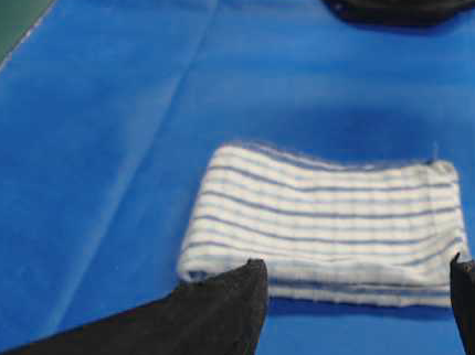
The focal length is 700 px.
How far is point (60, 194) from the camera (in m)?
0.518
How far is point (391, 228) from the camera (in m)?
0.492
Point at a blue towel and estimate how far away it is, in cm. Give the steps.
Location: (327, 226)
Opposite edges: (191, 214), (465, 238)
Size in the image = sqrt((465 - 191)^2 + (238 - 214)^2) = 275 px
Physical size ≈ 18.1 cm
Depth = focal length * physical size / size in the image = 700 * 18.1 / 275 = 46.1 cm
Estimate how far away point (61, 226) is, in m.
0.490
